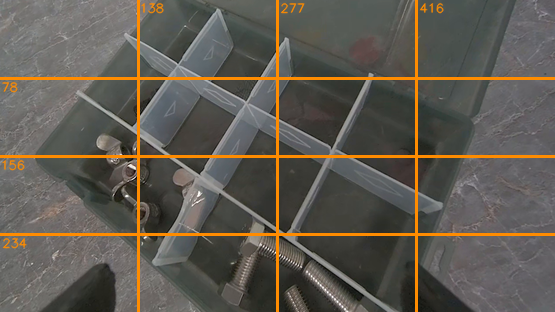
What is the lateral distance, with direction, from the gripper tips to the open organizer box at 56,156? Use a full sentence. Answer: Relative to the jaws, the side-to-side position of the open organizer box at 56,156 is 18.1 cm to the left.
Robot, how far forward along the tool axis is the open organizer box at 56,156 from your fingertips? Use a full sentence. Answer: Looking down the gripper's axis, the fingertips are behind the open organizer box at 56,156 by 16.7 cm.
